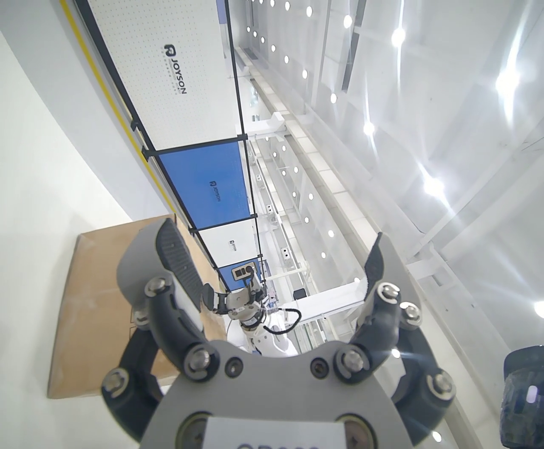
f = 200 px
Let me know the depth of the spot at pixel 471,233. Round it. Reply in plain English.
About 4.4 m.

What distance separates the spot at pixel 268,125 from the camera? Round it. Reply in plain English.
It's roughly 9.2 m from the lens.

Between the spot at pixel 471,233 and the spot at pixel 347,32, how far is it? Round it. Reply in plain English.
6.5 m or so.

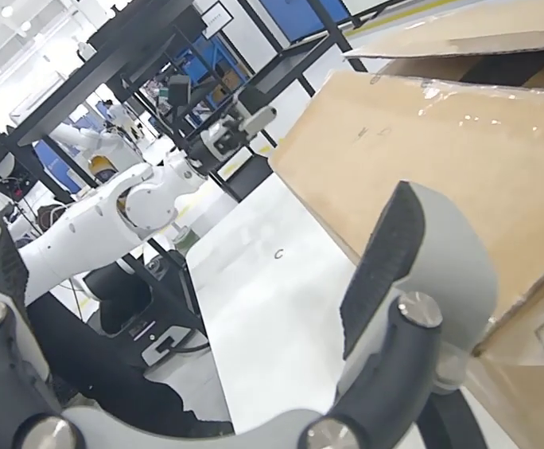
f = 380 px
Let me know the depth of the spot at pixel 237,276. Round it. Reply in plain English.
About 0.6 m.

What distance separates the spot at pixel 276,364 from the camera? Round it. Reply in plain English.
It's roughly 0.4 m from the lens.

Between the spot at pixel 276,364 and the spot at pixel 206,294, how far is it? Round it. Reply in plain English.
0.2 m or so.

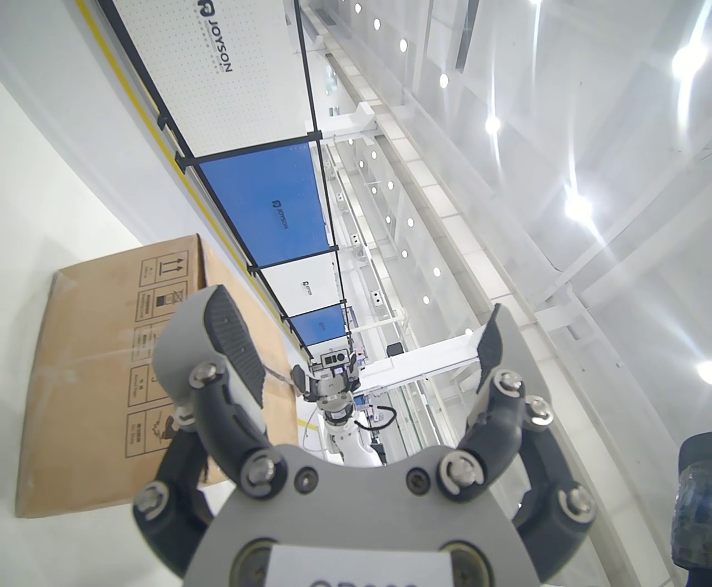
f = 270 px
Let me know the depth of the spot at pixel 297,220. Round it. Reply in plain English.
About 2.9 m.

What distance separates the spot at pixel 291,413 from the camera? Round it. Reply in plain English.
It's roughly 0.5 m from the lens.

Between the spot at pixel 297,220 and the spot at pixel 538,252, how far is it? Round it. Reply in plain English.
5.1 m or so.

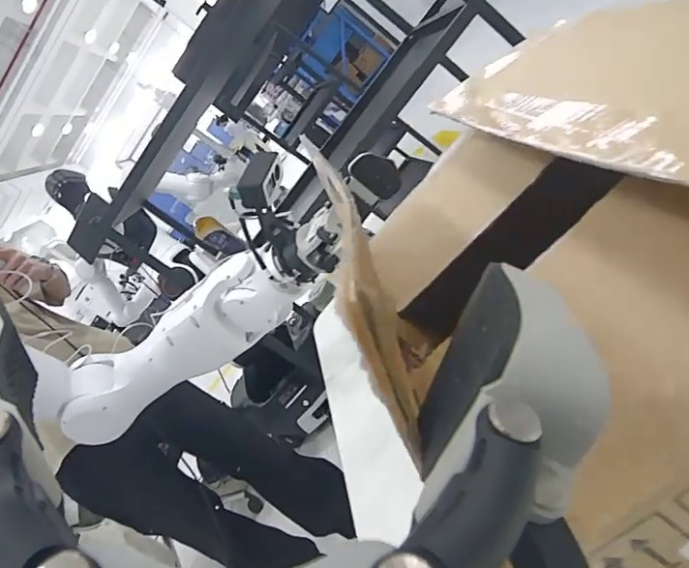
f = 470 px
Let me know the depth of the spot at pixel 208,308. Round it. Reply in plain English.
About 0.6 m.

What distance separates the spot at pixel 289,549 from the camera? Round it. Reply in plain English.
It's roughly 1.1 m from the lens.

Between the spot at pixel 289,549 and the spot at pixel 343,336, how far is it? Round it. Reply in plain English.
0.6 m or so.

